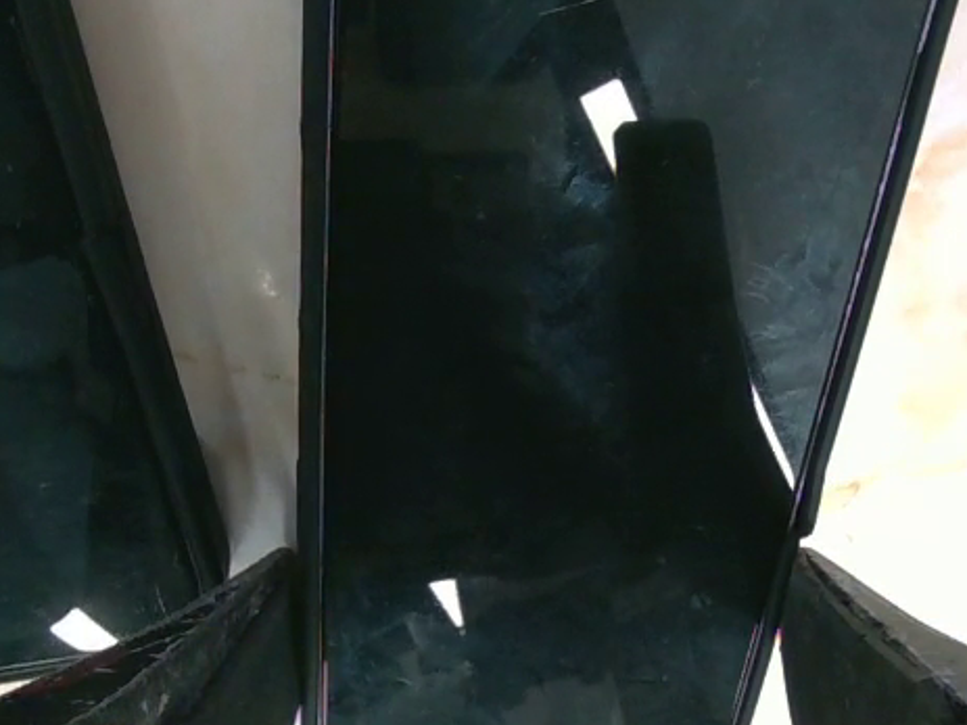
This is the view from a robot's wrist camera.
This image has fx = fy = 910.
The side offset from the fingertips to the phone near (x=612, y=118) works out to 0.3 in to the right.
